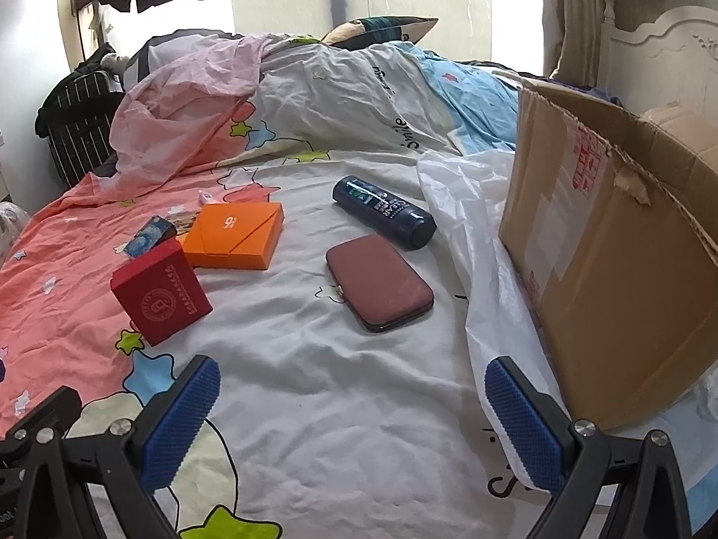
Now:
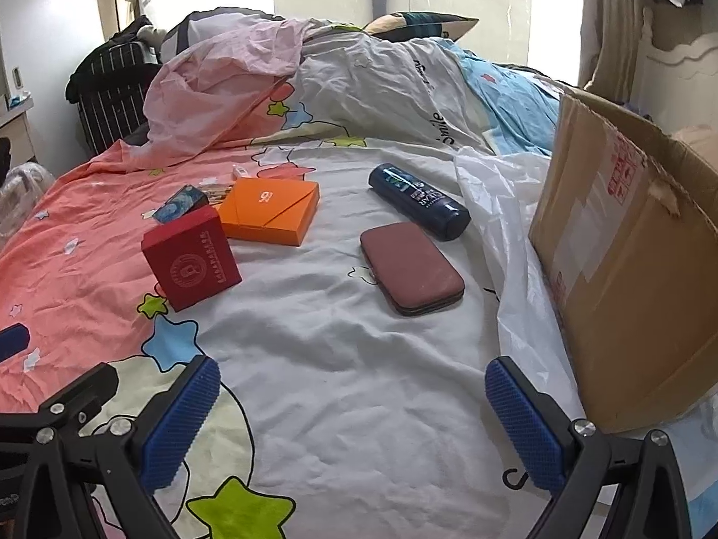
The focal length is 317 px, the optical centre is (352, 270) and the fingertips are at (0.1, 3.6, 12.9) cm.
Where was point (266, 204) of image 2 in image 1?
[230, 230]
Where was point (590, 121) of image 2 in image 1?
[550, 114]
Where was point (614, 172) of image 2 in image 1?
[578, 165]
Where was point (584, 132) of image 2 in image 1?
[544, 126]
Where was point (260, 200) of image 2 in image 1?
[225, 226]
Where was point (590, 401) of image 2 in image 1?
[574, 404]
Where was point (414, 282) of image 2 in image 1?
[381, 297]
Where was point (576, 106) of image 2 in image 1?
[535, 99]
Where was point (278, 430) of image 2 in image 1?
[258, 457]
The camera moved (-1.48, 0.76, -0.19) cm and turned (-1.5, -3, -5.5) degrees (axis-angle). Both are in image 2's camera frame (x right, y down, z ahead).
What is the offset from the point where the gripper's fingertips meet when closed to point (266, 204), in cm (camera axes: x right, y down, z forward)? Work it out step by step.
In image 1: (230, 230)
Lens distortion: too large to triangulate
Estimated depth ≈ 31.3 cm
Right of the camera ≈ -8.9 cm
Down from the camera ≈ -6.8 cm
Offset = (right, down, depth) - fingertips = (-8.9, -6.8, 31.3) - (0.1, 3.6, 12.9) = (-9.0, -10.4, 18.4) cm
Between the fingers? no
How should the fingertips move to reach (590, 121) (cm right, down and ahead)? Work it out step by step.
In image 1: (550, 114)
Lens distortion: too large to triangulate
Estimated depth ≈ 15.8 cm
Right of the camera ≈ 16.8 cm
Down from the camera ≈ -10.5 cm
Offset = (right, down, depth) - fingertips = (16.8, -10.5, 15.8) - (0.1, 3.6, 12.9) = (16.7, -14.1, 2.9) cm
Between the fingers? no
